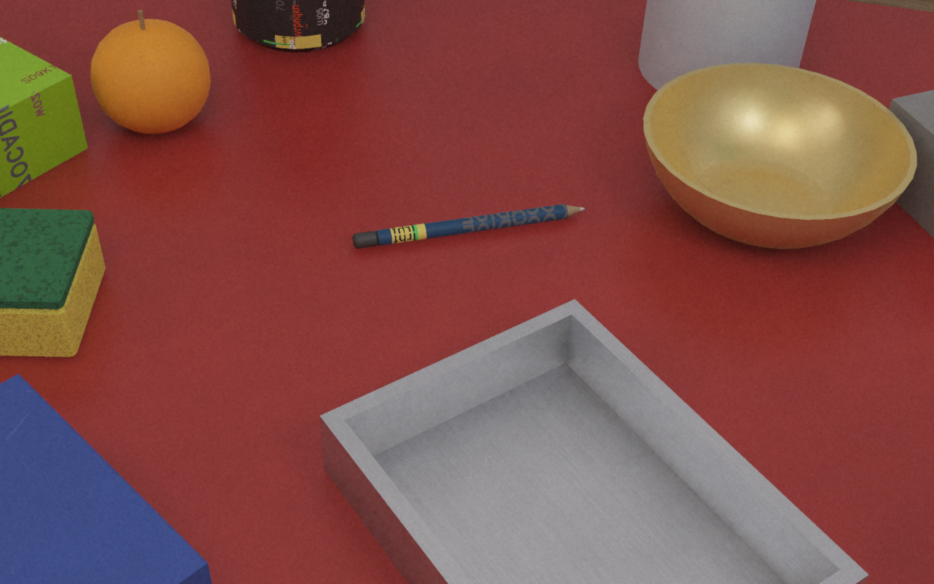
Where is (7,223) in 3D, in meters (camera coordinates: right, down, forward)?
(-0.200, -0.030, 0.518)

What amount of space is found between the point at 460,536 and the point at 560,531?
0.123 feet

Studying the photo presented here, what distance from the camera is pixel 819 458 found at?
479mm

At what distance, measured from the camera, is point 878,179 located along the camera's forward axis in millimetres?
581

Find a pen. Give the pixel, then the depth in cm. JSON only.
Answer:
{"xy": [463, 225], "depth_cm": 57.2}

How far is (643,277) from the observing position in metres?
0.558

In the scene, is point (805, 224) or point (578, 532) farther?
point (805, 224)

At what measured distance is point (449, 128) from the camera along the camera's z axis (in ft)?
2.108

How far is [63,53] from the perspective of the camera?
0.685 meters

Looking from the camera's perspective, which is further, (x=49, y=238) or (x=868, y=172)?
(x=868, y=172)

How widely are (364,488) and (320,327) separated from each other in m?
0.113

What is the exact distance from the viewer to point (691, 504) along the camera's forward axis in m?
0.456

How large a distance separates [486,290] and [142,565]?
224 millimetres

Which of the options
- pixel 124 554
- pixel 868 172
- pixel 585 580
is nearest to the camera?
pixel 124 554

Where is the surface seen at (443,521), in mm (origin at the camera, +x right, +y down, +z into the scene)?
(-9, 86, 447)

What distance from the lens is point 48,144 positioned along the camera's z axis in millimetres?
595

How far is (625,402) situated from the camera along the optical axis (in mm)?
481

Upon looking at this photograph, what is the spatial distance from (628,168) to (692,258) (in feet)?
0.245
